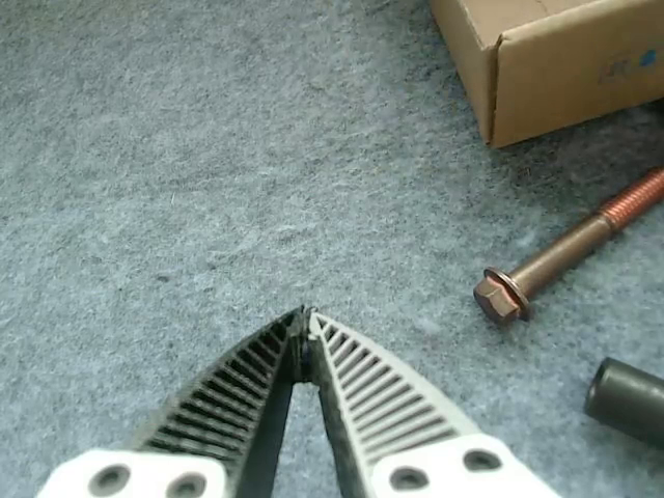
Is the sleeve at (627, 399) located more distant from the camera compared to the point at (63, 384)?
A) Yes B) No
B
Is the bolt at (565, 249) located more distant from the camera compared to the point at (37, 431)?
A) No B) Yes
A
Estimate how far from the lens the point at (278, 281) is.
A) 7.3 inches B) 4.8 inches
A
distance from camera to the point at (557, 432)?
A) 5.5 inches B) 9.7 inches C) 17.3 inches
A
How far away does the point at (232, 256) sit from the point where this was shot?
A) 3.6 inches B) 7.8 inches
B
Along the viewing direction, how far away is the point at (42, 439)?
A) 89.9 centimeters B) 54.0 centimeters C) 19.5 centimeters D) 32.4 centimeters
C
